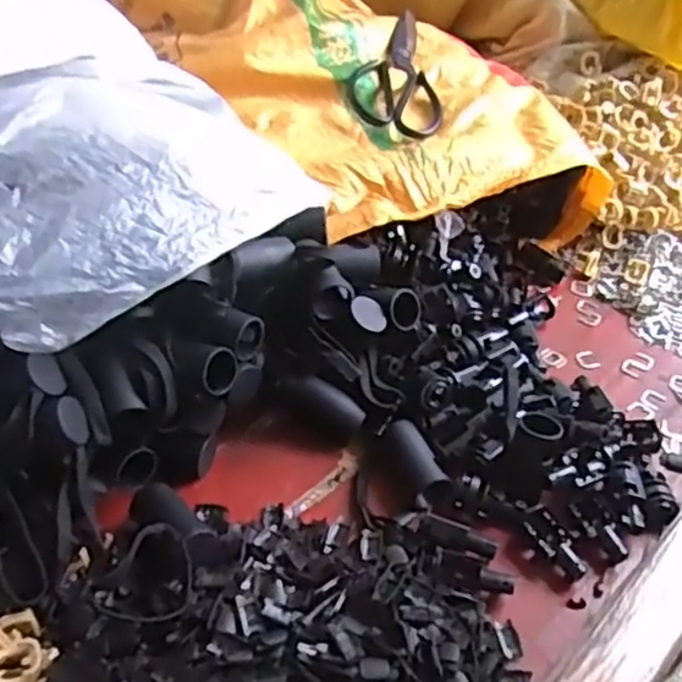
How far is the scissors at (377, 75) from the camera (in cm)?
77.4
